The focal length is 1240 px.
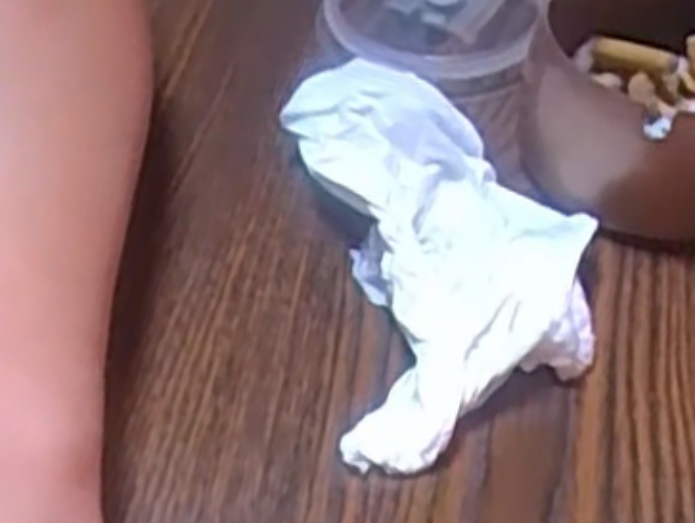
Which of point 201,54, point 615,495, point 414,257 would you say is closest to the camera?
point 615,495

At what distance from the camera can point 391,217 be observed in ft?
1.199

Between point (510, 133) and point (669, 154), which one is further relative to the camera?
point (510, 133)

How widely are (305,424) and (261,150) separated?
0.375 feet

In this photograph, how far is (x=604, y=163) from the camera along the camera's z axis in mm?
376

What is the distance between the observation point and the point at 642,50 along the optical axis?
40.6 centimetres

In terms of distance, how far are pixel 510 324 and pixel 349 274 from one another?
0.184 ft

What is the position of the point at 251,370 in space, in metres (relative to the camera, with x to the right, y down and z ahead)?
(-0.027, 0.030, 0.343)

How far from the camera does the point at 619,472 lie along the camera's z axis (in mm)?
322

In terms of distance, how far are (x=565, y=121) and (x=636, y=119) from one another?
0.024 metres

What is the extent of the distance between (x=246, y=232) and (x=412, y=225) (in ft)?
0.180

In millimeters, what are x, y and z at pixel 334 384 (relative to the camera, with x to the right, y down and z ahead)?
(-4, 34, 340)

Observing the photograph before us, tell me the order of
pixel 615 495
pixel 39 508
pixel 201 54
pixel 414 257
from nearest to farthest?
pixel 39 508 → pixel 615 495 → pixel 414 257 → pixel 201 54

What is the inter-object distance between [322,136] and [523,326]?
3.75 inches

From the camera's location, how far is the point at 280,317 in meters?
0.357

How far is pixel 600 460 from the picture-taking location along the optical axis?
324 millimetres

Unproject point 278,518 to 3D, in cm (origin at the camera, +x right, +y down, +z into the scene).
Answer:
(-1.7, 6.4, 30.9)

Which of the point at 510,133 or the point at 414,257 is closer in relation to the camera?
the point at 414,257

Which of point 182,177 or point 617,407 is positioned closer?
point 617,407

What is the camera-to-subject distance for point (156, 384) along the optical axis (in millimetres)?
338

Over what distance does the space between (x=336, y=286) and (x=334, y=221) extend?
0.082 ft

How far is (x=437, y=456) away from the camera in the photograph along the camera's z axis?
0.317 meters

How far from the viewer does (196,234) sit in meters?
0.382
